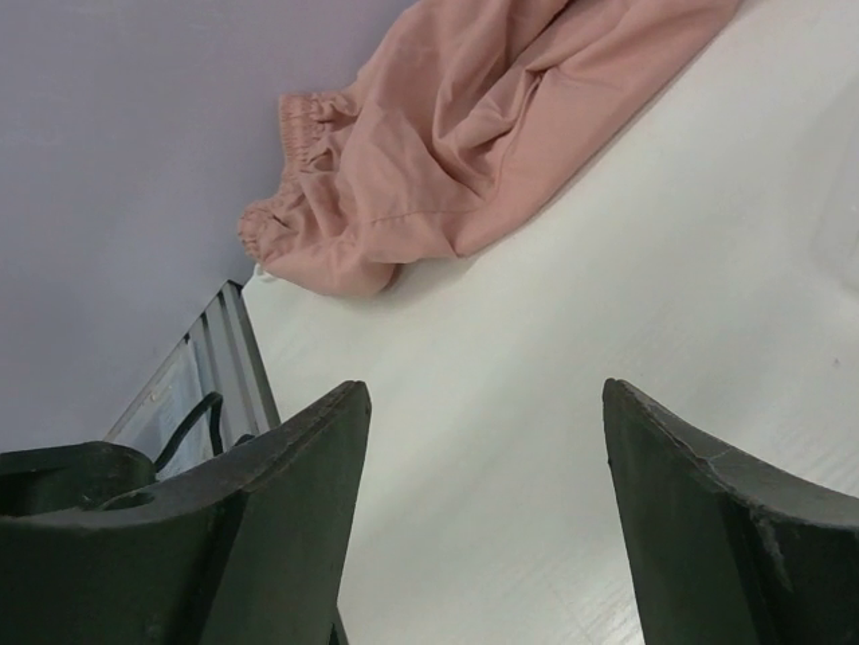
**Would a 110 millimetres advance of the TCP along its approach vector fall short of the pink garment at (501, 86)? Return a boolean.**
true

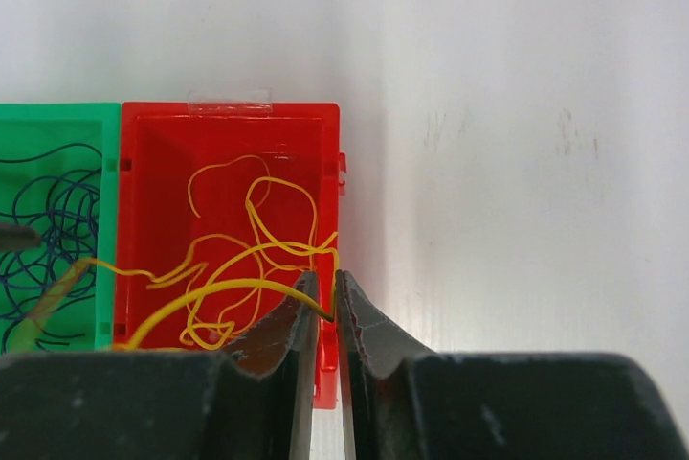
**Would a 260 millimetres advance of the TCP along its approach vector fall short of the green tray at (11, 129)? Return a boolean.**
false

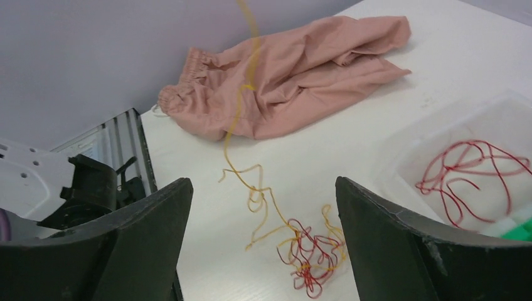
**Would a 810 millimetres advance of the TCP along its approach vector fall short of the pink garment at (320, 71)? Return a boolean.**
false

